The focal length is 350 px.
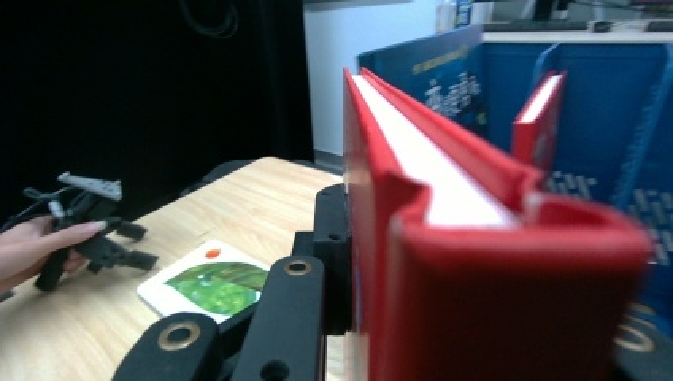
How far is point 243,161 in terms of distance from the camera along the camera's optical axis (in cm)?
201.0

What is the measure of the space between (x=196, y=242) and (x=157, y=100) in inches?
46.96

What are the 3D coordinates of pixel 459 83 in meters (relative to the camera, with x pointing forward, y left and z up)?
(0.342, -0.123, 0.106)

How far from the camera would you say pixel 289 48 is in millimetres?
1603

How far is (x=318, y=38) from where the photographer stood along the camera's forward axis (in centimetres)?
179.7

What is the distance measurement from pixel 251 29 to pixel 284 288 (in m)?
1.75

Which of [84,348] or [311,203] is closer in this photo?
[84,348]

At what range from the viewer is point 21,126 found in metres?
1.13

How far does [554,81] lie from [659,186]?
0.521ft

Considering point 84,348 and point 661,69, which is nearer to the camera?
point 661,69

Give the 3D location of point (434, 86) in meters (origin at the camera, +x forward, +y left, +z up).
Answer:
(0.305, -0.088, 0.092)

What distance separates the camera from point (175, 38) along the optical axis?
146.9cm

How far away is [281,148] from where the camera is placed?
184.1cm

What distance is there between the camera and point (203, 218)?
24.17 inches

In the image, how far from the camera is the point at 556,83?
301 millimetres

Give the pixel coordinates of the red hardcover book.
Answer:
[443, 238]

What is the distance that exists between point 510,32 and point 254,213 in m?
1.41

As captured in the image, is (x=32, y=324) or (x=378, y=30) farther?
(x=378, y=30)
